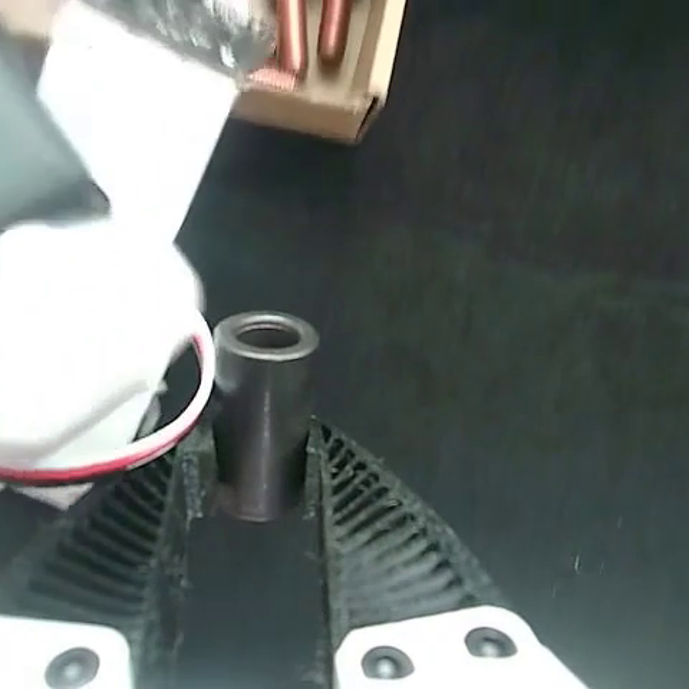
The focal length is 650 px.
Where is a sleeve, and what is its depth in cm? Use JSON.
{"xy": [263, 409], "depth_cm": 11.9}
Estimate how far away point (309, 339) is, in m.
0.12
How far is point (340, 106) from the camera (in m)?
0.20
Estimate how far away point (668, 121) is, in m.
0.25
